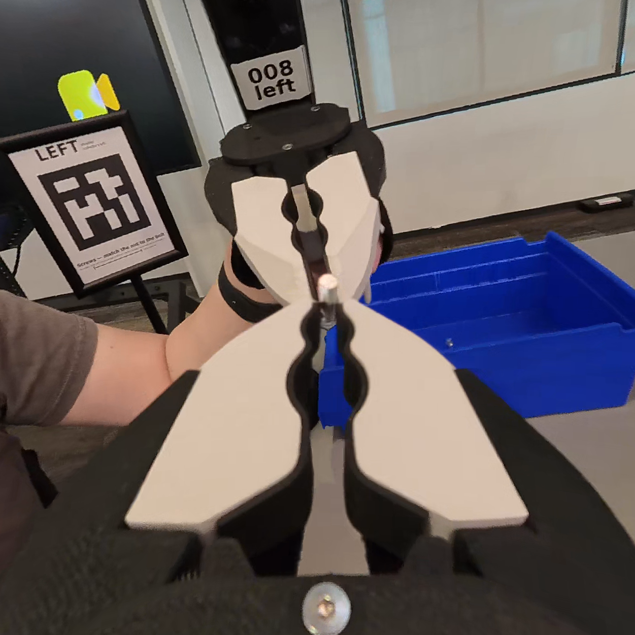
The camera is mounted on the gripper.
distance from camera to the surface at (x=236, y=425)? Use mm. Somewhere near 82 mm.
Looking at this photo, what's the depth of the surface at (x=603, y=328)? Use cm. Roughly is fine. I'd say 31 cm.
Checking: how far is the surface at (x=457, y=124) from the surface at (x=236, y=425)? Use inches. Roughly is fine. The distance is about 116 in.
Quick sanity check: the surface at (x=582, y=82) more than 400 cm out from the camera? no
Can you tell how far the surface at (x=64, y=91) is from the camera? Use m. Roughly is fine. Its depth is about 1.28 m.
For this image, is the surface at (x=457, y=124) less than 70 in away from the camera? no
